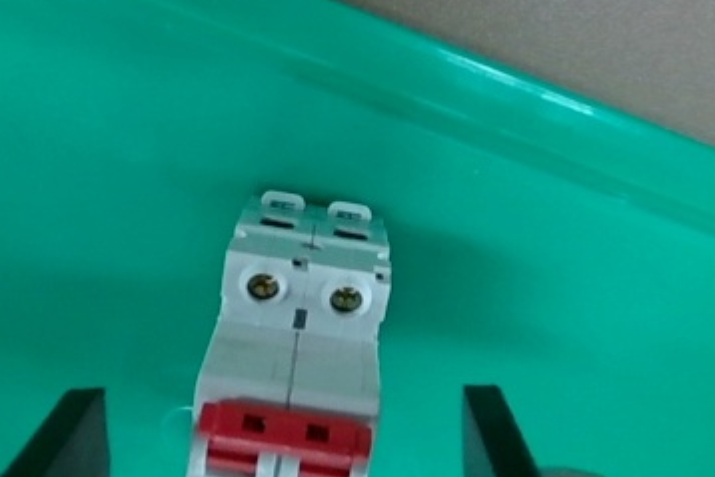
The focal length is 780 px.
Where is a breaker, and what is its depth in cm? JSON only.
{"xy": [286, 384], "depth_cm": 14.7}
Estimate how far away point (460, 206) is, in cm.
20.3
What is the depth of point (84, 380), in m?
0.22
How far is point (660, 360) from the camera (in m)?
0.21
